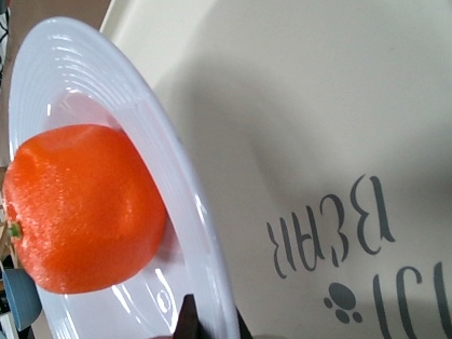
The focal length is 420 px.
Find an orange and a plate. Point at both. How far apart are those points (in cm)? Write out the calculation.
Orange: pixel (84, 208), depth ≈ 15.4 cm
Plate: pixel (72, 77), depth ≈ 17.1 cm
Difference across the image ≈ 5.3 cm
Depth difference = 17.1 - 15.4 = 1.7 cm
Distance = √(difference across the image² + depth difference²) = √(5.3² + 1.7²) = 5.6 cm
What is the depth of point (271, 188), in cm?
21.4
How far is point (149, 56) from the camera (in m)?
0.288
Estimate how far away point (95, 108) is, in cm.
17.6
